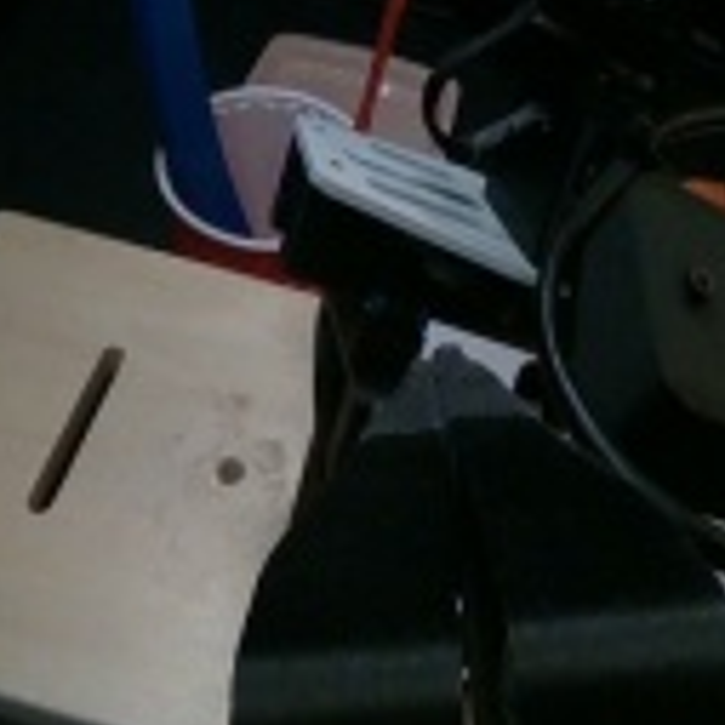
depth to the spot at pixel 276,402	30 cm
the blue knife at 168,42 to the spot at pixel 276,402 dist	14 cm
camera range to the spot at pixel 202,413	29 cm
range the spot at pixel 202,413 to the spot at pixel 396,716	23 cm
camera-to-spot at pixel 288,482 distance	28 cm
est. distance the spot at pixel 179,453 to the spot at pixel 71,385	4 cm
Distance (the spot at pixel 139,111, the spot at pixel 288,482)	36 cm
farther from camera (the blue knife at 168,42 vs the spot at pixel 179,453)	the blue knife at 168,42
